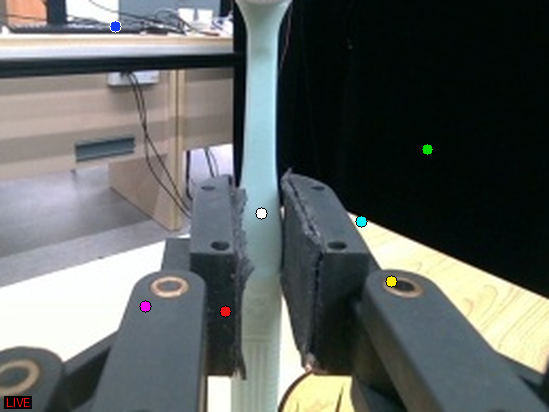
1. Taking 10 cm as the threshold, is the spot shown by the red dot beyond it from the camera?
No.
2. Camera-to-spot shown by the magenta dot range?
6.5 cm.
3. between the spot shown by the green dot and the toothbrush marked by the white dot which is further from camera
The spot shown by the green dot.
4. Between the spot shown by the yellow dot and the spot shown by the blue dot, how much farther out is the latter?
141.0 cm.
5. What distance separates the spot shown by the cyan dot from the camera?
56.7 cm.
